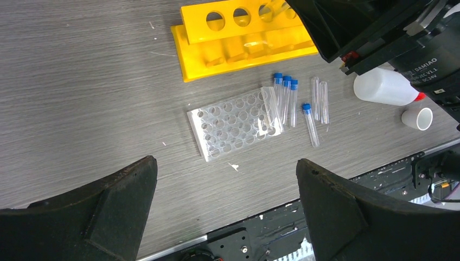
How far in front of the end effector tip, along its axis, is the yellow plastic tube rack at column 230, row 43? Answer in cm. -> 23.7 cm
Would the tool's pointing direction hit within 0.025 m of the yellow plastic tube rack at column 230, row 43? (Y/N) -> N
